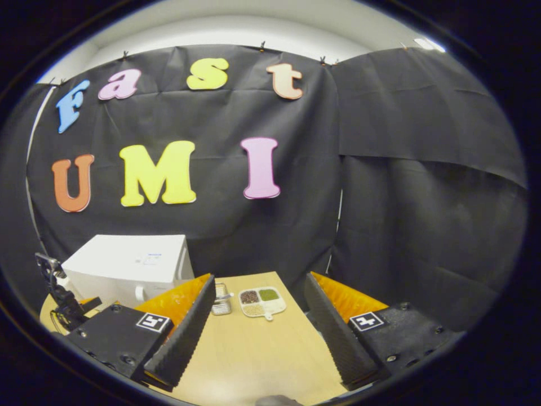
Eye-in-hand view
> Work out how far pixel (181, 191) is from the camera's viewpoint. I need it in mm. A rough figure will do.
696 millimetres.
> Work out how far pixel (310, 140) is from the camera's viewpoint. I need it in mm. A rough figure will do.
859 millimetres.
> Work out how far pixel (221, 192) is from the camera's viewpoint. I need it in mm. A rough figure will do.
751 millimetres.
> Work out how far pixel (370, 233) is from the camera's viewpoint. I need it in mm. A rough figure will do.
774 millimetres.
